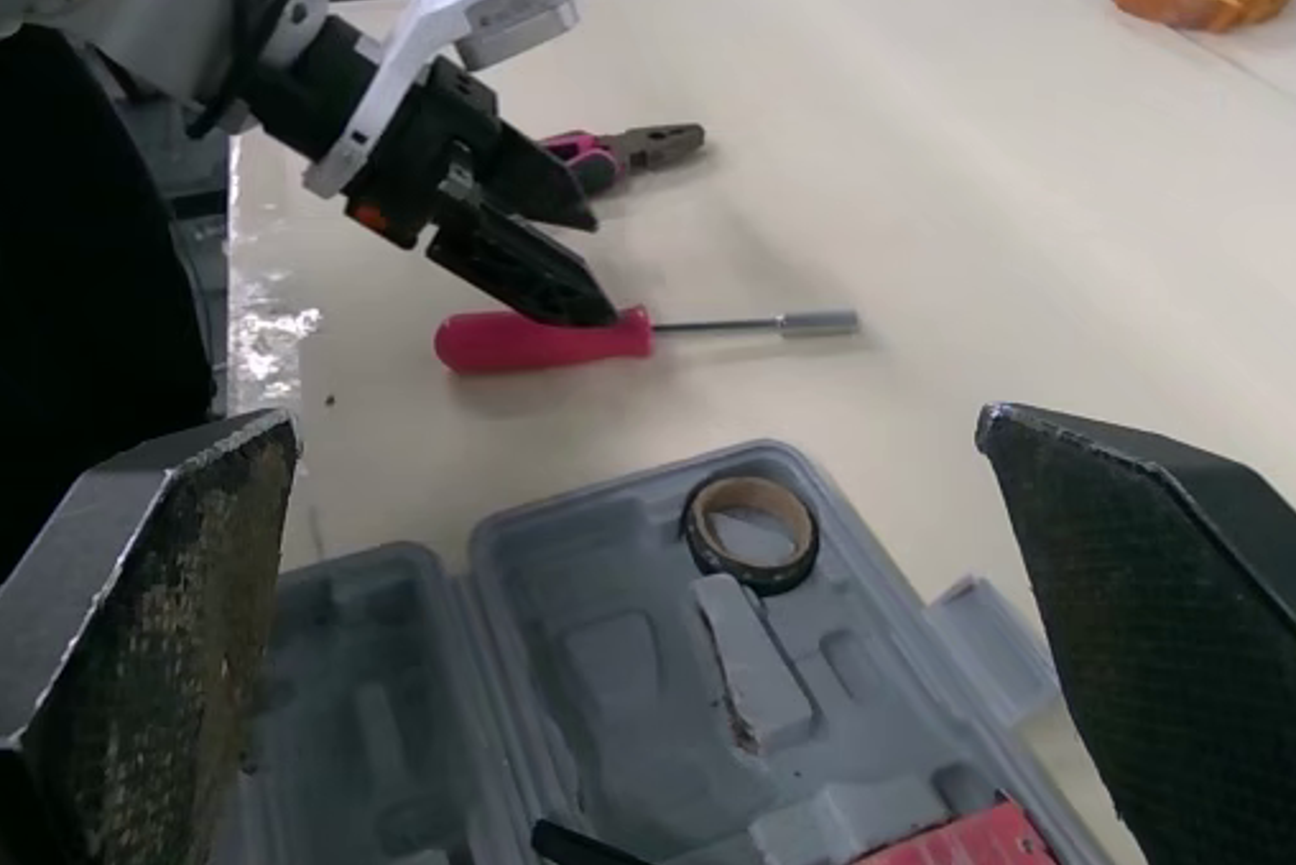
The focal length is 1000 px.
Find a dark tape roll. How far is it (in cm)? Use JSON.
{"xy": [728, 493], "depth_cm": 33.2}
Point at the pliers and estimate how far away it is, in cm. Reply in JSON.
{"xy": [598, 156], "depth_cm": 49.1}
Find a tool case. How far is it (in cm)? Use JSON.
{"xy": [437, 710], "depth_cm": 27.8}
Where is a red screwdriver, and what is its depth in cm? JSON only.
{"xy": [478, 343], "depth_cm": 39.3}
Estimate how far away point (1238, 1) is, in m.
0.624
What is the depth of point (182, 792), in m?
0.071
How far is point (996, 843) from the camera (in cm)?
24.1
